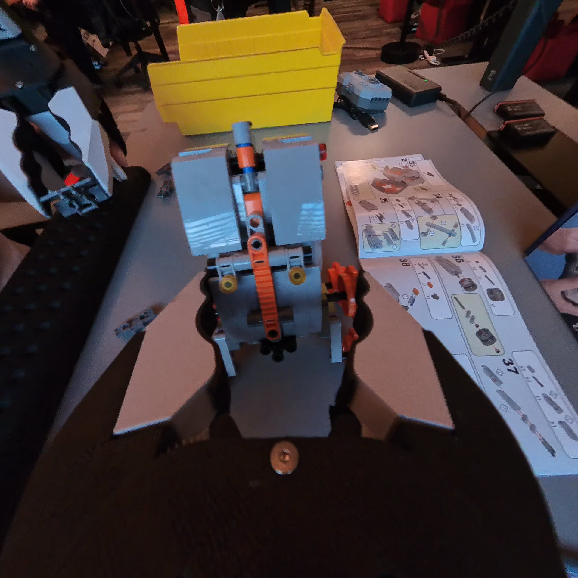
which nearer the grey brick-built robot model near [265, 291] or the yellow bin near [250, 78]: the grey brick-built robot model
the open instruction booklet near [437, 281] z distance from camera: 22.9 cm
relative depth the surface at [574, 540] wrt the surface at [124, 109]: -211.7 cm
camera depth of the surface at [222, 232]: 11.4 cm
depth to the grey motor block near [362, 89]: 39.3 cm
